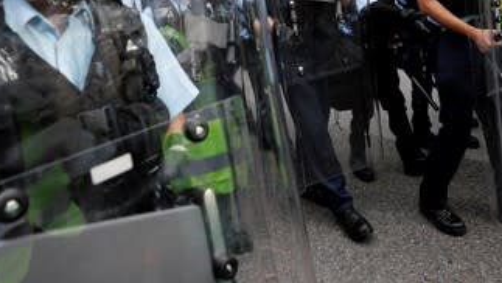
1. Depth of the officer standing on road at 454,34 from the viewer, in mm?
~4391mm
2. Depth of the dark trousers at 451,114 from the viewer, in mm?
~4414mm
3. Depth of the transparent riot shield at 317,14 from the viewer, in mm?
~4841mm
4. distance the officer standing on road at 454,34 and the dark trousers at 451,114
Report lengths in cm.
~37.5cm
